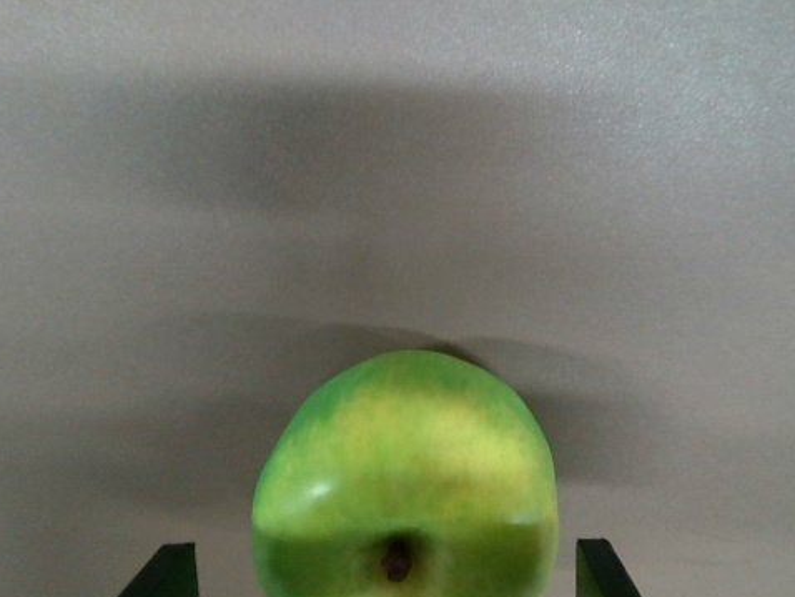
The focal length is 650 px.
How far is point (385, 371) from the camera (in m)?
0.168
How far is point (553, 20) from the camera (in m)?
0.167
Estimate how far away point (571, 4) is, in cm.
16.5
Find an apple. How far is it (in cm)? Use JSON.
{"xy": [404, 508], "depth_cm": 14.5}
